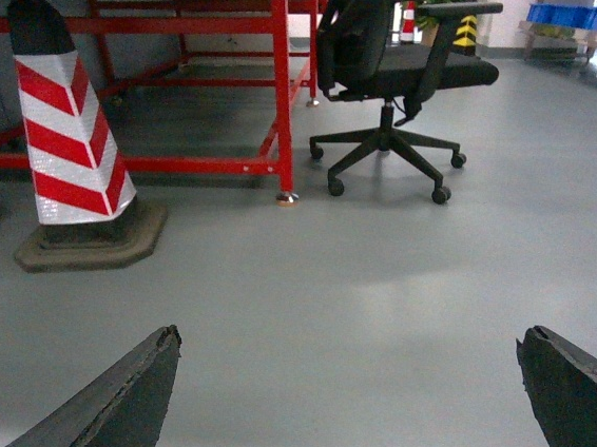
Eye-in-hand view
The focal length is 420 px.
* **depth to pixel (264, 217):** 1378 mm
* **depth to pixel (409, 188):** 1565 mm
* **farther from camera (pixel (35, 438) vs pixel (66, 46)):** Pixel (66, 46)
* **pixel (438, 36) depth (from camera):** 1259 mm
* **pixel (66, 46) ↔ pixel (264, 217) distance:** 689 mm
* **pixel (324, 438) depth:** 703 mm
